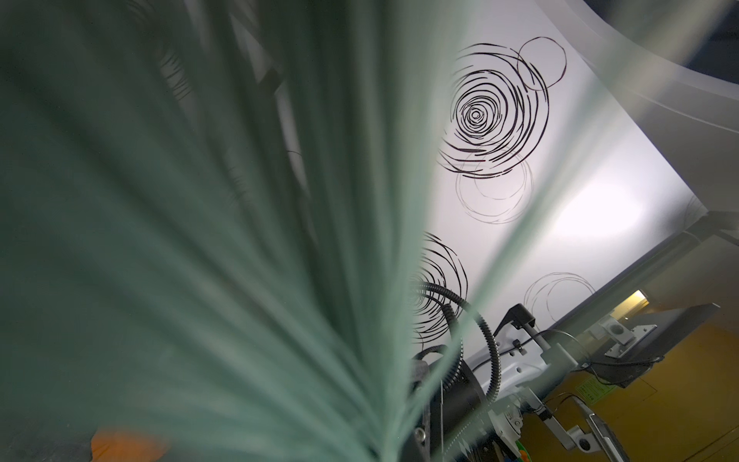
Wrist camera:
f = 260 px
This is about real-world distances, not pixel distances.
distance from the spot at pixel (438, 276) to the spot at pixel (471, 232) is roughly 14.6 cm
The spot at pixel (438, 276) has a depth from the camera of 74.5 cm.
In the real scene, the spot at pixel (634, 201) and the spot at pixel (605, 268) are separated by 17.5 cm, point to point.
